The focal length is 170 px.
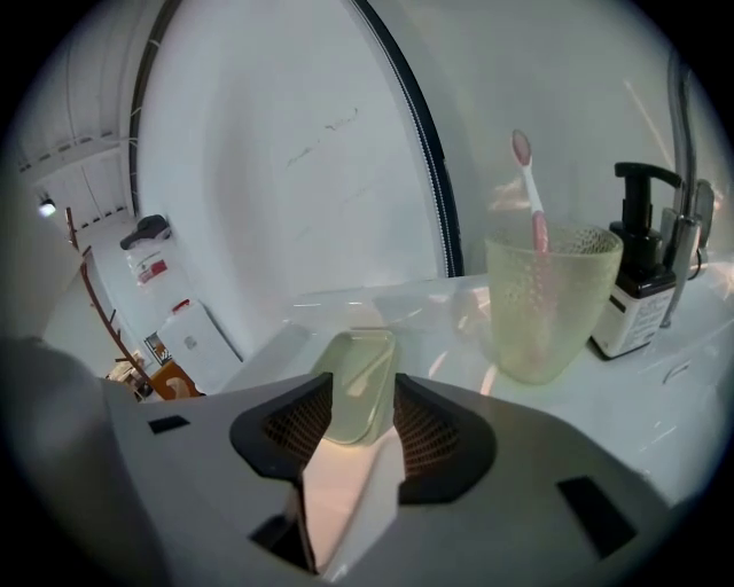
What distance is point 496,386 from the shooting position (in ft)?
0.329

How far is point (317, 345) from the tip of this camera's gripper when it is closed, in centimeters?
13.5

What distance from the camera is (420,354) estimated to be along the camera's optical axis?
15.6 centimetres

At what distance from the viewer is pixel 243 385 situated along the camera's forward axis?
177 mm

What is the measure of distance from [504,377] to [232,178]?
17.62 inches

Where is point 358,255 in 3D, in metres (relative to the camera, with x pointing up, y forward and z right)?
(0.043, 0.207, -0.012)

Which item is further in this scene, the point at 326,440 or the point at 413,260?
the point at 413,260

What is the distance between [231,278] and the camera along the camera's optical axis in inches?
15.31

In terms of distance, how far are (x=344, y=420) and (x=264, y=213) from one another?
290 mm

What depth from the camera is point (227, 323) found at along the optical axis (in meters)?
0.618

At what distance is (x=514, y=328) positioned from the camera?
8.8 centimetres

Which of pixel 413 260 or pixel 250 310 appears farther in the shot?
pixel 250 310

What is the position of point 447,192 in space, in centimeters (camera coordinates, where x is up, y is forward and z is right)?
(14.5, 22.1, 11.7)

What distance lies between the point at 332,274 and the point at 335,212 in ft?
0.277

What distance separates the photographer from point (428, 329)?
0.576 ft

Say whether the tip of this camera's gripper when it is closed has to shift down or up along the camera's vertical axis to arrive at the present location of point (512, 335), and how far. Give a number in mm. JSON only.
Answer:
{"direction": "up", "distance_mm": 24}

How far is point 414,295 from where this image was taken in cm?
18.3

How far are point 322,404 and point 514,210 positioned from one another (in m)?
0.343

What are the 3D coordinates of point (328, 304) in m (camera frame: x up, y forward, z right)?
(-0.019, 0.240, -0.056)

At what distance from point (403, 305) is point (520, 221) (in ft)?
0.799

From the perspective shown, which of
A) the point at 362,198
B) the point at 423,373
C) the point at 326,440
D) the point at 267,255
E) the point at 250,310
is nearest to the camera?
the point at 326,440

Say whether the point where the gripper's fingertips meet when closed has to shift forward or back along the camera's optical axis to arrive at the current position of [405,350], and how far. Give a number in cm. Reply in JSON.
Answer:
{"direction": "forward", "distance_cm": 5.9}

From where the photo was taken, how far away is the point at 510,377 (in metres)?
0.099

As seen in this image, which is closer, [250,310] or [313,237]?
[313,237]

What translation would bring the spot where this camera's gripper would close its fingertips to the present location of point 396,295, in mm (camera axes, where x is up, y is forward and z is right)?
(48, 87, 39)

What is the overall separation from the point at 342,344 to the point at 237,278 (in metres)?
0.353

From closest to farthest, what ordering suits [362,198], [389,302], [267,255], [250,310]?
[362,198] < [389,302] < [267,255] < [250,310]
